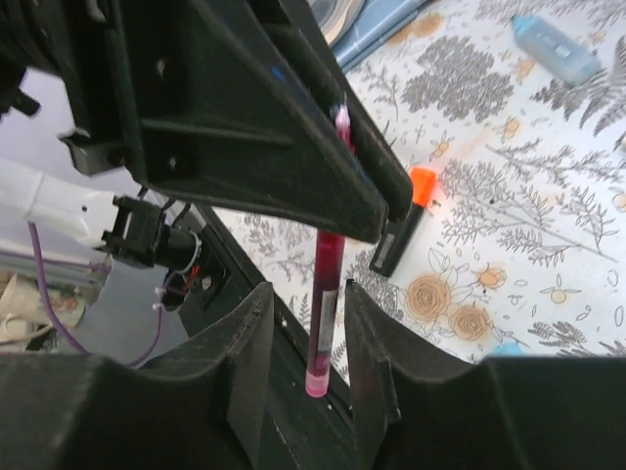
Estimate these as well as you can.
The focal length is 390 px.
Who's closer to the camera, point (436, 373) or point (170, 44)?
Answer: point (436, 373)
Say whether point (359, 363) sits closer to the lens than point (400, 372) does.
Answer: no
Do you think point (403, 452) or point (307, 47) is closer to the camera?
Answer: point (403, 452)
Depth estimate for point (487, 216), please. Use centimeters. Round it. Write numbers in words.
Answer: thirty-two centimetres
